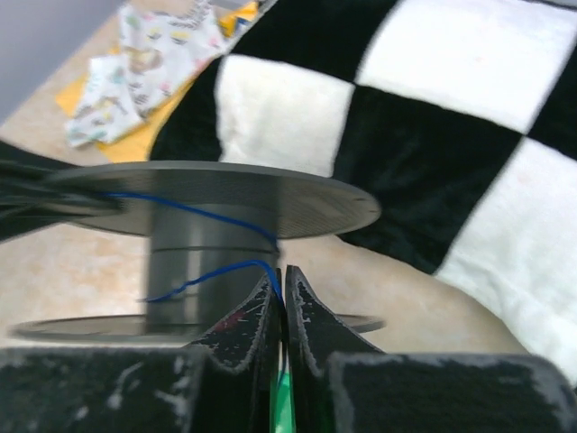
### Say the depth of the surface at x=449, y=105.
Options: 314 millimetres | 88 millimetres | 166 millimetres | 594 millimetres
314 millimetres

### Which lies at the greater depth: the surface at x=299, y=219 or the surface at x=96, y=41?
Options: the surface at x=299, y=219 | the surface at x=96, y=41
the surface at x=96, y=41

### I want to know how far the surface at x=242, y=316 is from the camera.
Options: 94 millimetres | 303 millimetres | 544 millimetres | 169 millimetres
94 millimetres

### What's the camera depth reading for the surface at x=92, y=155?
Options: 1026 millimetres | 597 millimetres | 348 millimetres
597 millimetres

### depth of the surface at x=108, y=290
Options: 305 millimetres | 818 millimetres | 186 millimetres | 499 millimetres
499 millimetres

